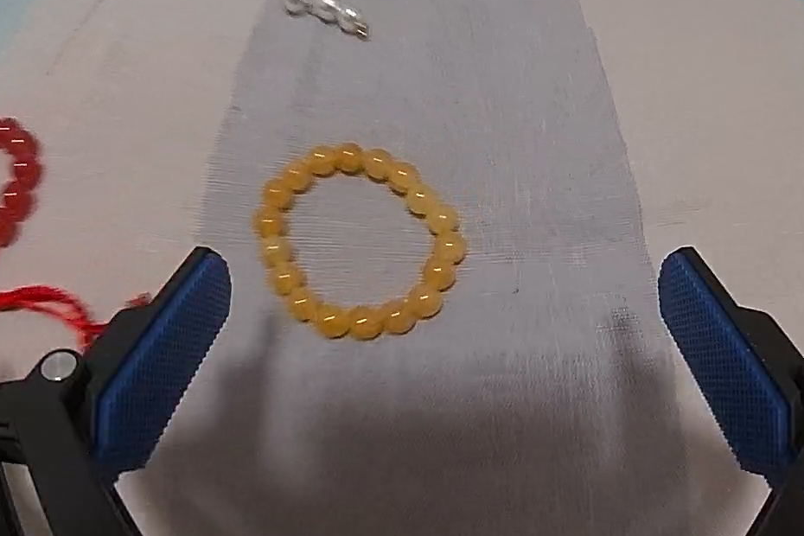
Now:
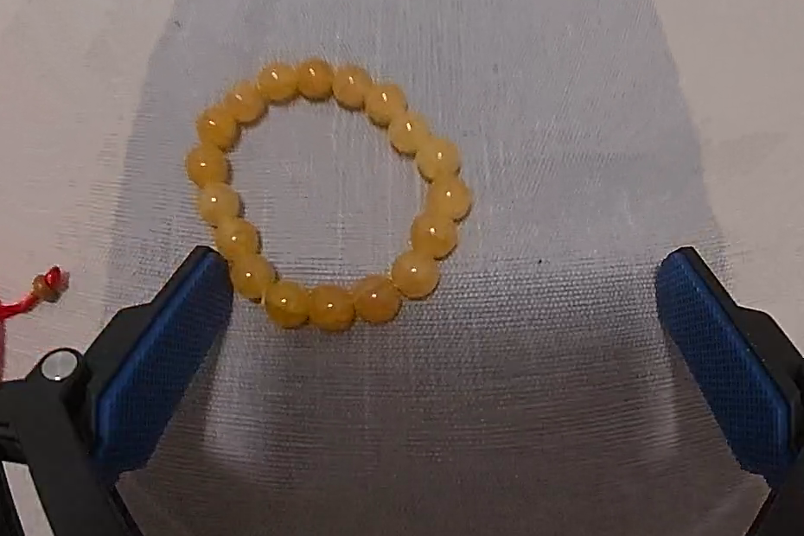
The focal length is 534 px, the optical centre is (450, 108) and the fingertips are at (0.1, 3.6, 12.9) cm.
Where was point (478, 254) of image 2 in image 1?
[471, 288]
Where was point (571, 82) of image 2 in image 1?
[543, 162]
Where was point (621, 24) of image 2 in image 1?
[585, 115]
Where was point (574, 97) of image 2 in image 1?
[545, 174]
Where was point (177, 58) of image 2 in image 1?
[239, 137]
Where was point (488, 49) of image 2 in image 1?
[481, 137]
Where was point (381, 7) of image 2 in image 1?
[400, 102]
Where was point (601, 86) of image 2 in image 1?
[566, 166]
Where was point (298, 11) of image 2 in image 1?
[335, 103]
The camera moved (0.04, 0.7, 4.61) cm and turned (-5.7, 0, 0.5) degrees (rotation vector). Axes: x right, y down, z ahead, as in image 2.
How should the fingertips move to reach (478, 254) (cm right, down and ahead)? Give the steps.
In image 1: (471, 288)
Lens distortion: too large to triangulate
Depth: about 11.3 cm
Right of the camera = (x - centre x) * depth / focal length = (478 - 450) * 11.3 / 534 = 0.6 cm
Down from the camera = (y - centre y) * depth / focal length = (254 - 108) * 11.3 / 534 = 3.1 cm
Offset = (right, down, depth) - fingertips = (0.6, 3.1, 11.3) - (0.1, 3.6, 12.9) = (0.5, -0.5, -1.6) cm
Would the fingertips close on that exact spot? yes
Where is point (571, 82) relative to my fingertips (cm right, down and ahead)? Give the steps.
In image 1: (543, 162)
Lens distortion: small
Without the rotation = (543, 162) rotated by (5.7, 0, -0.5) degrees = (543, 108)
Disparity in x = 543 - 571 = -28 px
Pixels from centre = 543 - 450 = 93 px
Depth = (focal length * move right - pixels from centre * move ahead) / disparity = (534 * 0.04 - 93 * 4.61) / (-28) = (21.36 - 428.73) / (-28) = -407.37 / (-28) = 14.5 cm
Right of the camera = (x - centre x) * depth / focal length = (571 - 450) * 14.5 / 534 = 3.3 cm
Down from the camera = (y - centre y) * depth / focal length = (82 - 108) * 14.5 / 534 = -0.7 cm
Offset = (right, down, depth) - fingertips = (3.3, -0.7, 14.5) - (0.1, 3.6, 12.9) = (3.2, -4.3, 1.6) cm
Would the fingertips close on that exact spot? no
